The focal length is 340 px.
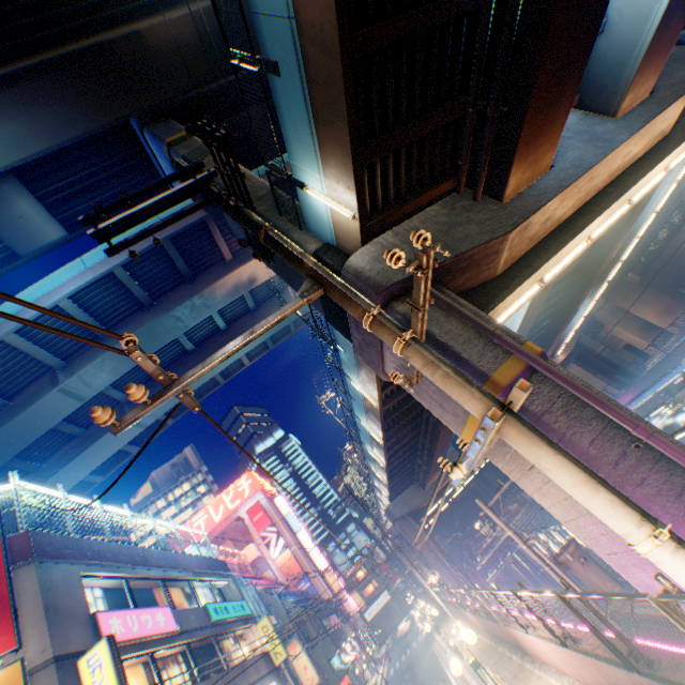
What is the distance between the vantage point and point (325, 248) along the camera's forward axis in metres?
9.59

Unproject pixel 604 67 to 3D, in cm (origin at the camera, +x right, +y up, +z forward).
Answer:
(747, 784, 978)

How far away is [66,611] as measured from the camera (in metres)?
10.6

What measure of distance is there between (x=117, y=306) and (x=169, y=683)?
1857cm

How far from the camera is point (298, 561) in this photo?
171 feet

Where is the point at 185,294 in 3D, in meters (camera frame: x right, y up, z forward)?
(-10.19, 3.09, 22.25)

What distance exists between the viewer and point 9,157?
14102 mm

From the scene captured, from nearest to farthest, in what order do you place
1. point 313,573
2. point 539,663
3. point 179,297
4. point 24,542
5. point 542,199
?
1. point 542,199
2. point 539,663
3. point 24,542
4. point 179,297
5. point 313,573

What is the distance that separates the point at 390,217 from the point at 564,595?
7985 mm

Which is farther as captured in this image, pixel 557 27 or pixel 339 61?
pixel 557 27

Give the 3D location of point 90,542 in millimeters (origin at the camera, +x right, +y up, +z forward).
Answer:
(-9918, -7854, 13477)

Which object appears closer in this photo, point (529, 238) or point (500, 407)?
point (500, 407)

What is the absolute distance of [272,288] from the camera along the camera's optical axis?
70.4 feet

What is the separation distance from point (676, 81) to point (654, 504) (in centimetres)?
1378

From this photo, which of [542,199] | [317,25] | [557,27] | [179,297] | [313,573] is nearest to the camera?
[317,25]

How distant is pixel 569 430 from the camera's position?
5922 mm

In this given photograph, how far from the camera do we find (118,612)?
12109 millimetres

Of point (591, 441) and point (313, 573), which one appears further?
point (313, 573)

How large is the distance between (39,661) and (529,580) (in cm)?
4623

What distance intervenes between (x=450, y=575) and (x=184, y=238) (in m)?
34.7

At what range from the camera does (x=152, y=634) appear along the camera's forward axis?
42.2 ft

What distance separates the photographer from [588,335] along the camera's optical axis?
178 feet

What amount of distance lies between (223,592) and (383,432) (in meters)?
15.3
